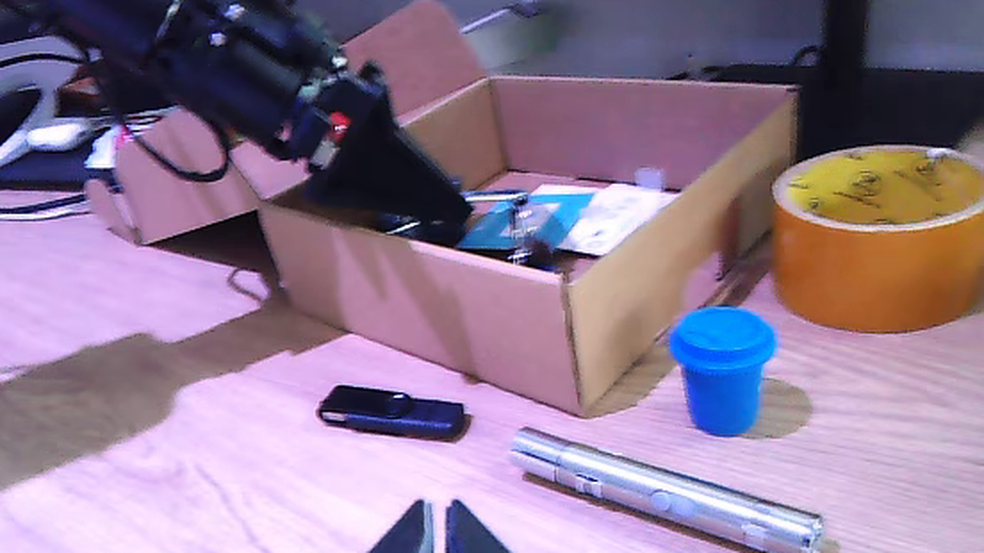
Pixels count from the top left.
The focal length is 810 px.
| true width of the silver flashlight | 1.8 cm |
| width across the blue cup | 3.2 cm |
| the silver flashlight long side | 11.2 cm |
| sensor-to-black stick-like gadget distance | 36.0 cm |
